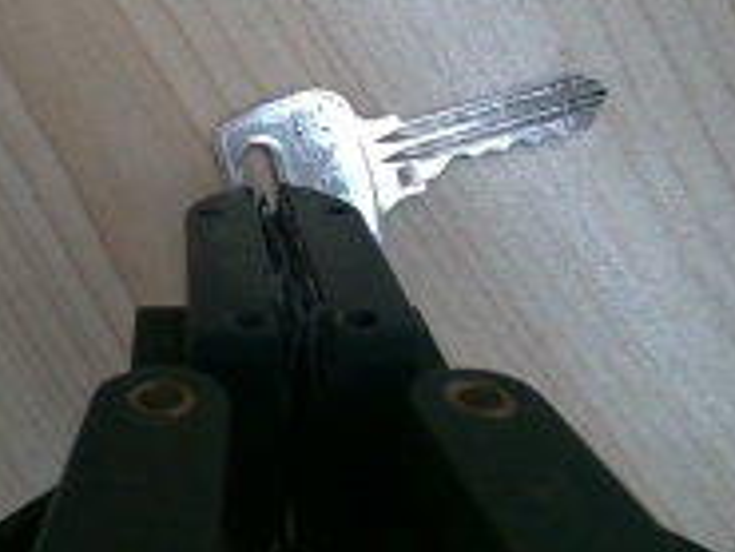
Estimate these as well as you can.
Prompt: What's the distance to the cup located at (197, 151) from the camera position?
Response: This photo doesn't show any cup.

